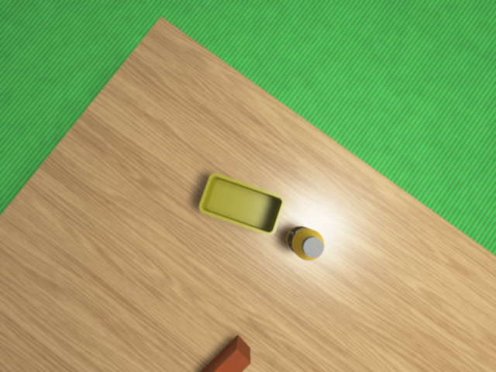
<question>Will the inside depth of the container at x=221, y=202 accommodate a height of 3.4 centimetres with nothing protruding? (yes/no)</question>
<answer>Yes.</answer>
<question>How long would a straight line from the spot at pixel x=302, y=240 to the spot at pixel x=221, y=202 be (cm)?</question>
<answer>Approx. 16.7 centimetres.</answer>
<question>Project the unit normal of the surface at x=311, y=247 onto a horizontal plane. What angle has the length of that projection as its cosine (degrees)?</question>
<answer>Approx. 90 degrees.</answer>
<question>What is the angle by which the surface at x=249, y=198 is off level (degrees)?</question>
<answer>Approx. 0 degrees.</answer>
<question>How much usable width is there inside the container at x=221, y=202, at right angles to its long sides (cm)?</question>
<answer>Approx. 5.9 centimetres.</answer>
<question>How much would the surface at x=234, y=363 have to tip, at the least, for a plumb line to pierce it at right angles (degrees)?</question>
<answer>Approx. 0 degrees.</answer>
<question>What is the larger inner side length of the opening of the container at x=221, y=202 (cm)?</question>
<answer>Approx. 12.2 centimetres.</answer>
